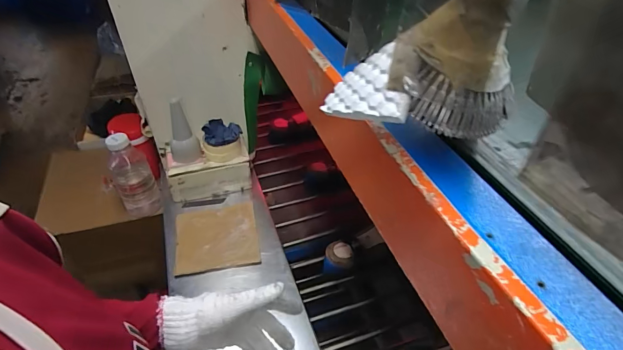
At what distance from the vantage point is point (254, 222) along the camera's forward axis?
85.2 cm

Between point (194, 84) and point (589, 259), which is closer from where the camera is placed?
point (589, 259)

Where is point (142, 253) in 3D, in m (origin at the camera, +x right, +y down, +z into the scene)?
(-0.478, 0.222, 1.035)

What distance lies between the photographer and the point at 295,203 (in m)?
0.982

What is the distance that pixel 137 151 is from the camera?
920 mm

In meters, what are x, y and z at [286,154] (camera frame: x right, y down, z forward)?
(-0.078, -0.063, 1.138)

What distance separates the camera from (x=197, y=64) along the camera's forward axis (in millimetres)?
798

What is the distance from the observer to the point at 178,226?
0.827 meters

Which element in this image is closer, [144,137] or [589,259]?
[589,259]

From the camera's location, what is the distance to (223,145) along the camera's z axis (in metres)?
0.854

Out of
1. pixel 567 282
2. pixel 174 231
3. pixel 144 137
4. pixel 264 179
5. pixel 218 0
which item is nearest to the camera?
pixel 567 282

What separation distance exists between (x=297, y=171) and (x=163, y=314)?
672mm

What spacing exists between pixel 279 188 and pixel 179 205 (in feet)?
0.894

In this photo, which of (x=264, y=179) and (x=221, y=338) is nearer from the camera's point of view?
(x=221, y=338)

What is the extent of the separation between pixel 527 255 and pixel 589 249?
0.040 m

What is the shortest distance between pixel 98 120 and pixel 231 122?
24.82 inches

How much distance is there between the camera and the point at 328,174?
3.219 feet

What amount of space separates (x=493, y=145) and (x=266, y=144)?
3.134 ft

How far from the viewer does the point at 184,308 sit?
410 mm

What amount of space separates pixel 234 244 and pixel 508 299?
0.665 metres

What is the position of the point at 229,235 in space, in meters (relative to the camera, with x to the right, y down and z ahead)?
(-0.181, 0.134, 0.813)

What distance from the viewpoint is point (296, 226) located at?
104.2cm

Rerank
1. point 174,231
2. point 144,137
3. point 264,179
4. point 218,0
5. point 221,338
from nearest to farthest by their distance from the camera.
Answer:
point 221,338
point 218,0
point 174,231
point 144,137
point 264,179
